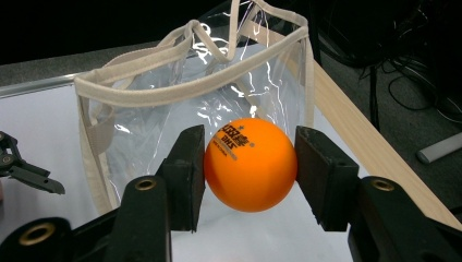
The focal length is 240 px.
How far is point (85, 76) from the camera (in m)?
0.137
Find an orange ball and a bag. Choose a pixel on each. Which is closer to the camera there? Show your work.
Orange ball: at (251, 165), depth ≈ 7.1 cm
Bag: at (225, 72), depth ≈ 15.1 cm
Compare the depths: 7.1 < 15.1
Closer to the camera: orange ball
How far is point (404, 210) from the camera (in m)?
0.057
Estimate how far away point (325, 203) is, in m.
0.072
